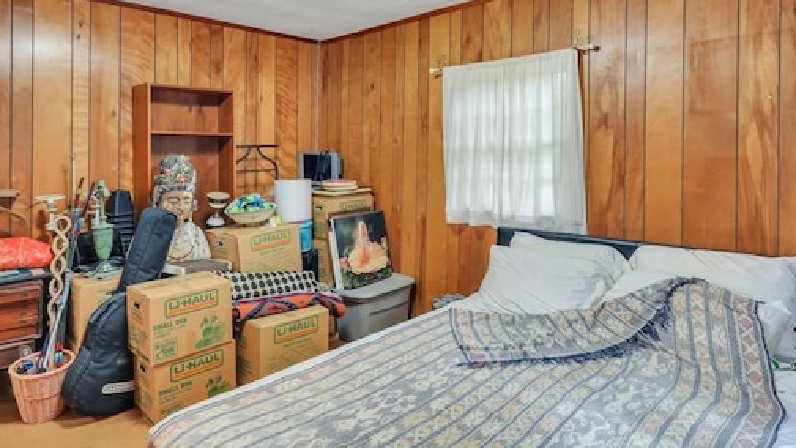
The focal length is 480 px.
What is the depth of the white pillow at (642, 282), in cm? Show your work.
Edges: (602, 300), (677, 275)
True size ≈ 35.4 cm
Size in pixels = √((677 - 602)² + (300 - 275)²) = 79 px
Depth = focal length · true size / size in pixels = 480 · 35.4 / 79 = 215.1 cm
